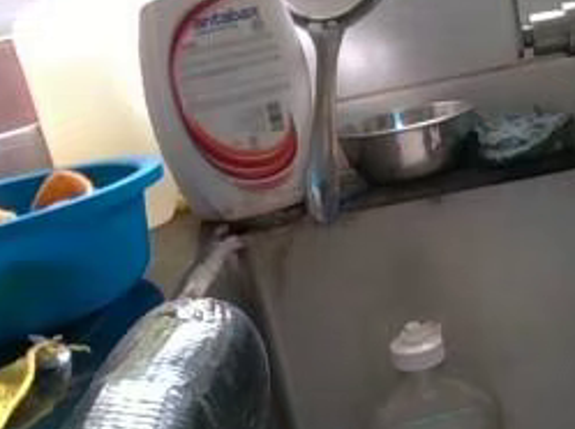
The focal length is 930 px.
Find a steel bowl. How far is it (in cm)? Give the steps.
Pixel: (398, 146)
Edges: (348, 157), (470, 131)
Apparent size = √((470 − 348)² + (157 − 131)²) = 125 px
Real size ≈ 7.3 cm
Distance from the camera = focal length × real size ÷ apparent size = 930 × 7.3 ÷ 125 = 54.3 cm
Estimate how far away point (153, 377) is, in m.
0.075
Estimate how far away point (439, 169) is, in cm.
53.7
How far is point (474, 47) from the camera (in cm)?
55.7
